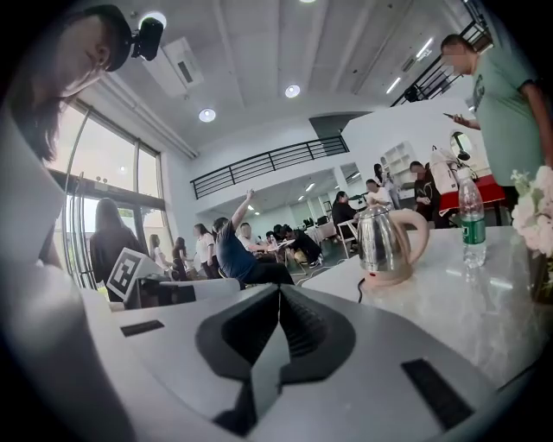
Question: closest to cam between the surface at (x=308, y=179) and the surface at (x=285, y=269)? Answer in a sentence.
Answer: The surface at (x=285, y=269) is closer.

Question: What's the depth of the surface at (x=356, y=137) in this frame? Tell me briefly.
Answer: Maybe 353 cm.

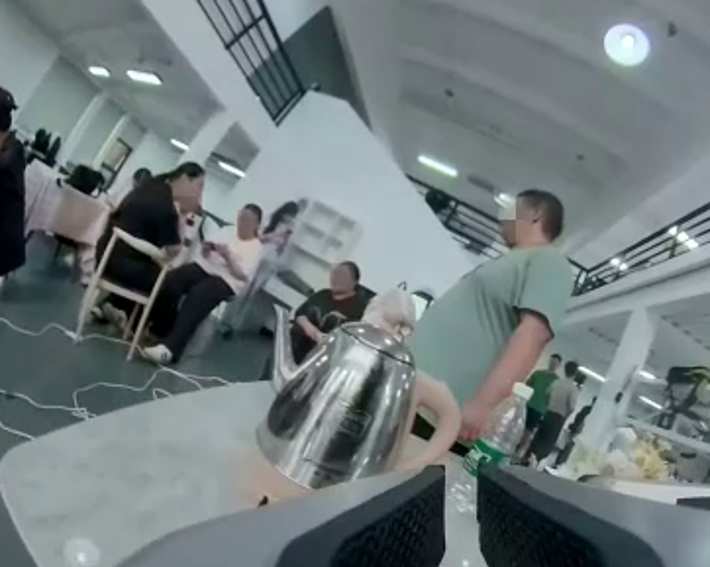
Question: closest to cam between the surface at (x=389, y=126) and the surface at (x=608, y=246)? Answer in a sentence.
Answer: The surface at (x=608, y=246) is closer.

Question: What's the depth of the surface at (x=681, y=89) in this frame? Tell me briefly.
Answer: Maybe 191 cm.

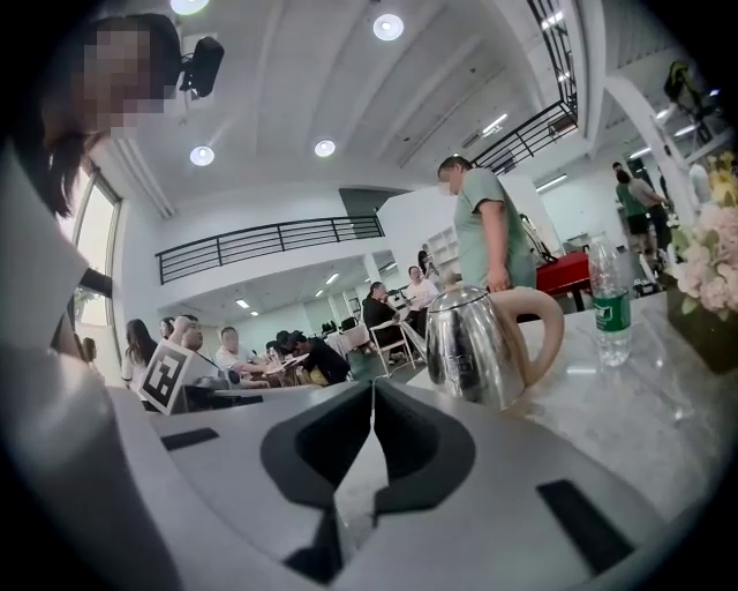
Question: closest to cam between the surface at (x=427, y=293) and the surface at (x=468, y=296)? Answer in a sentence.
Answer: The surface at (x=468, y=296) is closer.

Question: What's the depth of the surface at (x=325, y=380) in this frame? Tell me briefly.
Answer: Maybe 195 cm.

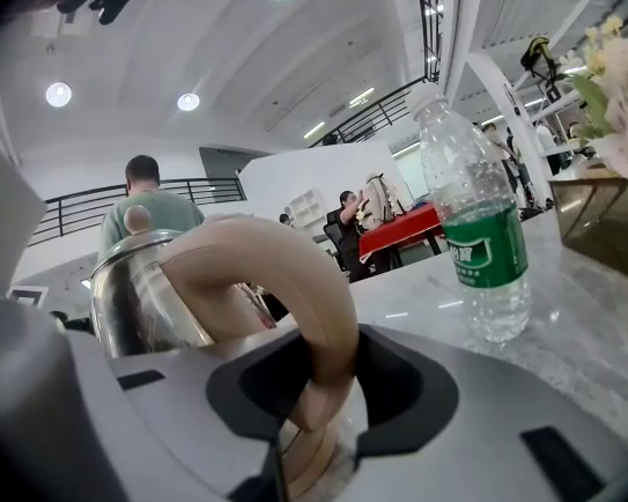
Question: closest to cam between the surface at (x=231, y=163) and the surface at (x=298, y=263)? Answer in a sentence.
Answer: The surface at (x=298, y=263) is closer.

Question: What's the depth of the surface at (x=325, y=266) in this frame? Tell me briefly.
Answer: Maybe 8 cm.

